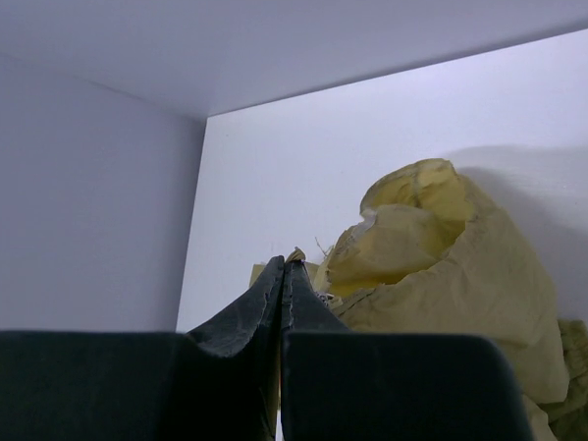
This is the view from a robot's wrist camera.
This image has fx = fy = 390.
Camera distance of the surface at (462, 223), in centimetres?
Maybe 24.2 centimetres.
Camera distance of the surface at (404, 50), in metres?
It's 0.427 metres away.
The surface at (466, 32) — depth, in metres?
Somewhere near 0.372 metres.
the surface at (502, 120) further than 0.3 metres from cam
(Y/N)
Y
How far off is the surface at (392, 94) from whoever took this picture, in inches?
That's 18.5 inches.
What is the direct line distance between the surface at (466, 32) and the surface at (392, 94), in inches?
Roughly 4.5 inches.
